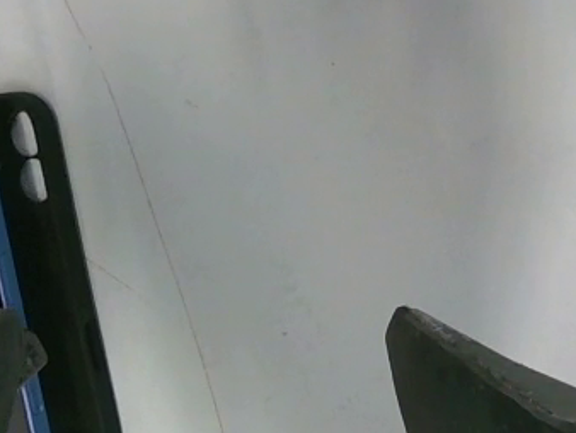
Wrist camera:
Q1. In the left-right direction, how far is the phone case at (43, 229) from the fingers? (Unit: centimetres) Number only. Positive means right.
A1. -6.1

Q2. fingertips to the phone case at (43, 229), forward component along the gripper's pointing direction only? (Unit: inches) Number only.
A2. 3.3

